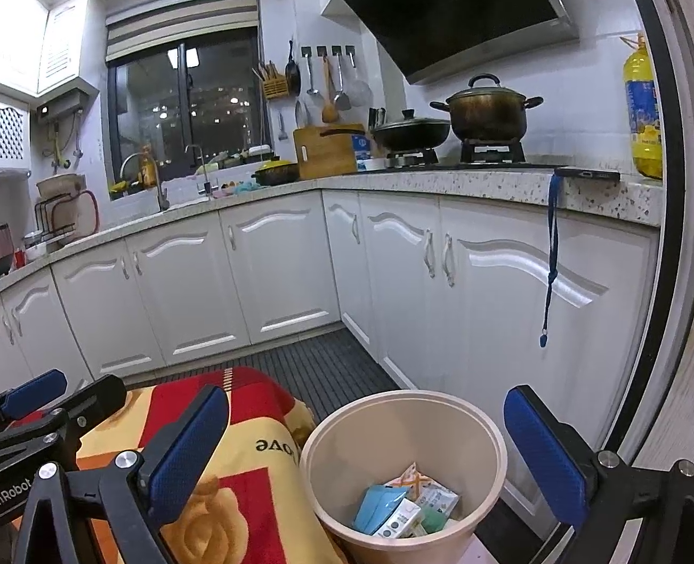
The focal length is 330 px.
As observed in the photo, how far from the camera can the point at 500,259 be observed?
50.6 centimetres

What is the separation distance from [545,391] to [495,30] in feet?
3.52

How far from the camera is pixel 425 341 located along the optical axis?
833 millimetres

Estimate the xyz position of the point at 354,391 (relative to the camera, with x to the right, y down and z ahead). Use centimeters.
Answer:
(2.7, 41.2, 119.6)

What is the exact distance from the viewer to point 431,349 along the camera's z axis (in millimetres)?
816

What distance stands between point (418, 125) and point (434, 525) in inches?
46.09

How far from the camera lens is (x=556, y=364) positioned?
41.8cm

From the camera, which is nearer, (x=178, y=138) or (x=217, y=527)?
(x=217, y=527)

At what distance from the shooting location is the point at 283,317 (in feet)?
5.17

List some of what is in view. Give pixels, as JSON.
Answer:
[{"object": "cream trash bin", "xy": [404, 538]}]

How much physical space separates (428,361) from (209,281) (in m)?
1.03

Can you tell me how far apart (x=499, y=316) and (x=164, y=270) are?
4.425ft

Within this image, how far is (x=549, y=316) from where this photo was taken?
0.42 metres

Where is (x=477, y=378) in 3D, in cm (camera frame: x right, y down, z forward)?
(27.4, 20.1, 63.3)

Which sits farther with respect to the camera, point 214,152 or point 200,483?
point 214,152

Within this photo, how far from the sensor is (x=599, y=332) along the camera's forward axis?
33.2cm

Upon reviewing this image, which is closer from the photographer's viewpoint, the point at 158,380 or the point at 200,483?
the point at 200,483

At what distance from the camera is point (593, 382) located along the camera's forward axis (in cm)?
34.8
